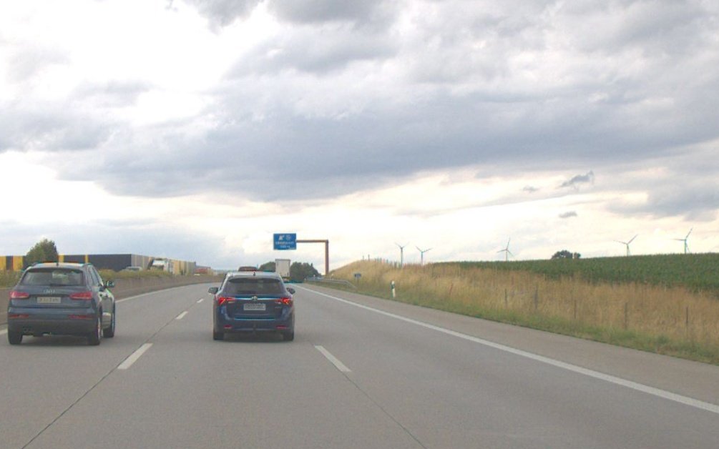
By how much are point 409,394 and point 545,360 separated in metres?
6.27

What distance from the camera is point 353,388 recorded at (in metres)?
15.0

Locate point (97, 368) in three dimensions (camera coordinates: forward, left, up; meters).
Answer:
(17.08, 3.93, -2.07)

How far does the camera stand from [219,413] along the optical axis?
39.7 ft

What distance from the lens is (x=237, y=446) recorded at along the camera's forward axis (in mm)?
9899

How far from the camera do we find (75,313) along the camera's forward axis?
785 inches

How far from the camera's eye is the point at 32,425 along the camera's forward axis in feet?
35.8

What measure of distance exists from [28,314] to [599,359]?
1006cm

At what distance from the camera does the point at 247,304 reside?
22.6 metres

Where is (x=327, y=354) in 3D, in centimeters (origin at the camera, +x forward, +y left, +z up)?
(2100, 59, -225)

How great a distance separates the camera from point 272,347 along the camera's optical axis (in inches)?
889

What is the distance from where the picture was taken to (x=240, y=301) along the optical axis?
22.6 m

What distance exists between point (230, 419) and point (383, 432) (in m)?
1.76

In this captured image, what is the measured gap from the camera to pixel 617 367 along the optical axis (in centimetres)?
1914

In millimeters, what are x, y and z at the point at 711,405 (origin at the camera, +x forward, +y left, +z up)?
(13829, -4085, -2018)

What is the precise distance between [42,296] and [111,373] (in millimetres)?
4028
